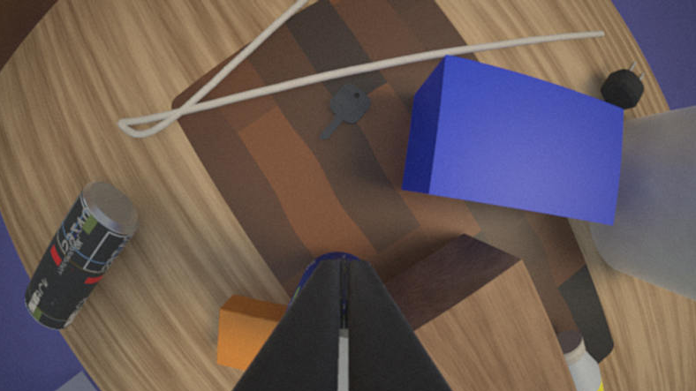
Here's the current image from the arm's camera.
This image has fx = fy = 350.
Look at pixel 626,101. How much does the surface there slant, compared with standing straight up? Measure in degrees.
0
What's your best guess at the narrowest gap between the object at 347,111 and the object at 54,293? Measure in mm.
150
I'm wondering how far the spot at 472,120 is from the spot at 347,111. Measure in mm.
102
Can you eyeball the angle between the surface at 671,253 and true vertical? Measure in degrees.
0
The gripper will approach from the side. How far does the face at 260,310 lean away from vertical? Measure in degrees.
0
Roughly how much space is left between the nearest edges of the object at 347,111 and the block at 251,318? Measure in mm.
123
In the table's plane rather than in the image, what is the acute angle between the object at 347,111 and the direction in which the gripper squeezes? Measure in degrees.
52
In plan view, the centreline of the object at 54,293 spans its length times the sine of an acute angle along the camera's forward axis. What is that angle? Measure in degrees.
43
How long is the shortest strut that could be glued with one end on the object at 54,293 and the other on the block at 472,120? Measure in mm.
196
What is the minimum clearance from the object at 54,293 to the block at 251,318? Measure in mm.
86
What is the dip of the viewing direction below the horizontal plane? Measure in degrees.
88
